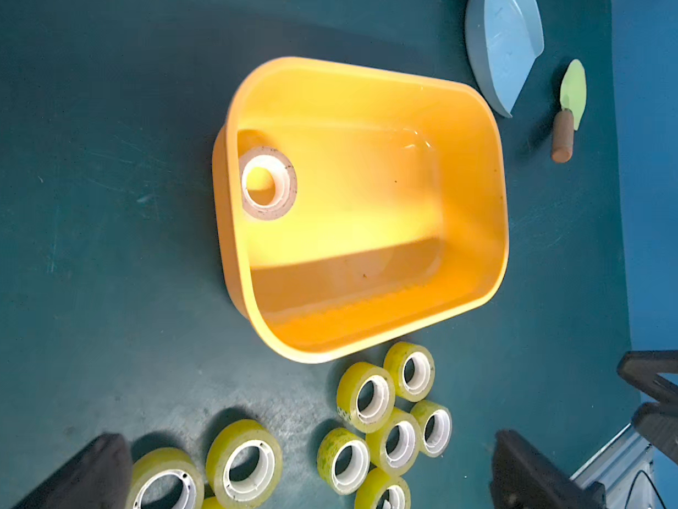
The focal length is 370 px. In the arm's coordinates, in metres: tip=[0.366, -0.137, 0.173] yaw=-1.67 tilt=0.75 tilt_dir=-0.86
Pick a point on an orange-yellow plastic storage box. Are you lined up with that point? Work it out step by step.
Orange-yellow plastic storage box: at (385, 251)
Where the gripper would land if lowered vertically: (173, 318)
Gap right in the picture ≈ 0.175 m
Gap up in the picture ≈ 0.035 m
Picture right, in the arm's axes = (cos(yaw), sin(yaw)) = (cos(-1.67), sin(-1.67)) = (-0.099, -0.995)
Picture up, in the arm's axes = (-sin(yaw), cos(yaw)) = (0.995, -0.099)
Move = gap right × picture right + gap up × picture up = 0.175 × (-0.099, -0.995) + 0.035 × (0.995, -0.099) = (0.018, -0.178) m
Goal = tip + move = (0.366, -0.137) + (0.018, -0.178) = (0.384, -0.315) m
Distance to move = √(0.018² + (-0.178)²) = 0.179 m
Lined up (within 0.02 m)? 0.179 ≥ 0.02, so no
